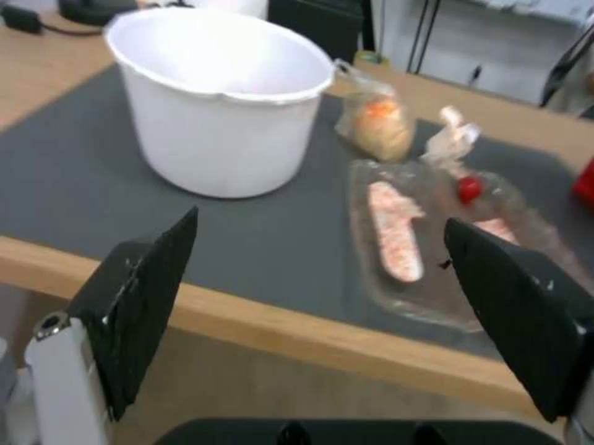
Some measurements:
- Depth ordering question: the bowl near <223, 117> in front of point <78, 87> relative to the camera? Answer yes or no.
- Yes.
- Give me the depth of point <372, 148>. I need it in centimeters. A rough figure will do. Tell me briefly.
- Point <372, 148> sits 39 centimeters from the camera.
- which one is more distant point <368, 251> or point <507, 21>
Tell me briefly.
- Checking point <368, 251> against point <507, 21>, the farther from the camera turns out to be point <507, 21>.
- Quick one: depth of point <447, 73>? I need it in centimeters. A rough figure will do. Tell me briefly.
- Along the camera's viewing axis, point <447, 73> is 290 centimeters out.
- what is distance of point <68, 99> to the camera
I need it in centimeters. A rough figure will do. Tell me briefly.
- The distance between the lens and point <68, 99> is 37 centimeters.
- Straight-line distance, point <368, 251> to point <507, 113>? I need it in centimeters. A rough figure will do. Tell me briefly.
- The direct distance between point <368, 251> and point <507, 113> works out to 59 centimeters.
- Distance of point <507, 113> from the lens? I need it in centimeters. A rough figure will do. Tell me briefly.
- The distance between the lens and point <507, 113> is 67 centimeters.
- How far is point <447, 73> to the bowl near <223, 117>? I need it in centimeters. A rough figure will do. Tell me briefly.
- The direct distance between point <447, 73> and the bowl near <223, 117> works out to 323 centimeters.
